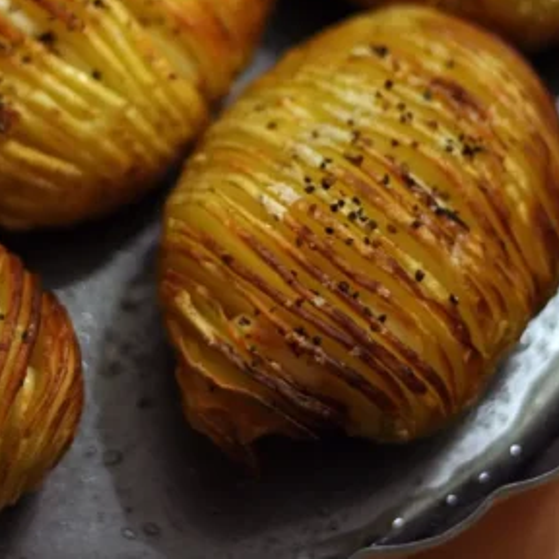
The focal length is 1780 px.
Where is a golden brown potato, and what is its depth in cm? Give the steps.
Pixel: (363, 233)
Edges: (208, 435), (511, 51)
Size in the image = √((511 - 208)² + (435 - 51)²) = 489 px
Physical size ≈ 8.8 cm
Distance = focal length · physical size / size in the image = 1780 · 8.8 / 489 = 32.0 cm
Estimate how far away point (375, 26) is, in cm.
34.8
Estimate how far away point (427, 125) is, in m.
0.325
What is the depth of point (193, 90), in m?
0.346
